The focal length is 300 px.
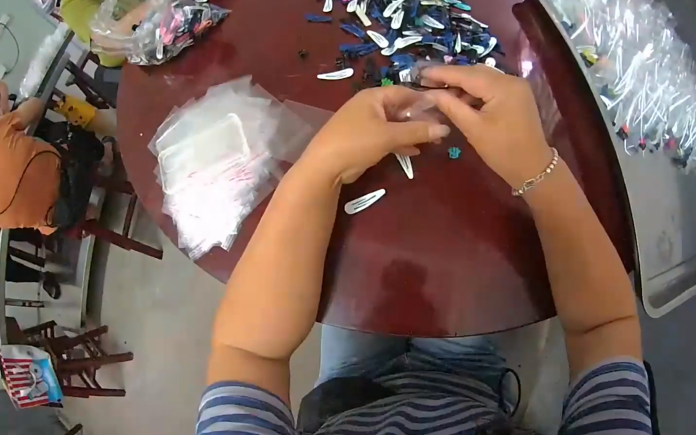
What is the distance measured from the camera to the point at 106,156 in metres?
1.29

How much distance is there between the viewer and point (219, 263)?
0.34 m

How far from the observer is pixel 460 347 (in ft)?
1.46

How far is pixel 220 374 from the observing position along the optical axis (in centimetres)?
25.3

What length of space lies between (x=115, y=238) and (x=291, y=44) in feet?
5.45

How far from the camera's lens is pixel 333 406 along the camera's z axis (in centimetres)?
42.9

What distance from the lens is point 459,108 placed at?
22.2 cm

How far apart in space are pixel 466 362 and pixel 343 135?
0.42m

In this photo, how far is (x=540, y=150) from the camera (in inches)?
7.78

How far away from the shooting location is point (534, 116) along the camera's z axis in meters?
0.19

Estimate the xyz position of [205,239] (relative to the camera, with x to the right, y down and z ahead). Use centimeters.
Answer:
(-17.9, 2.8, 34.6)

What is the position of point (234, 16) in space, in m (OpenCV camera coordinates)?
(-0.226, -0.387, 0.457)

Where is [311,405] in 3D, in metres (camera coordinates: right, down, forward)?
(-0.065, 0.324, 0.442)

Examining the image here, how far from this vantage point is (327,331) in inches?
21.30
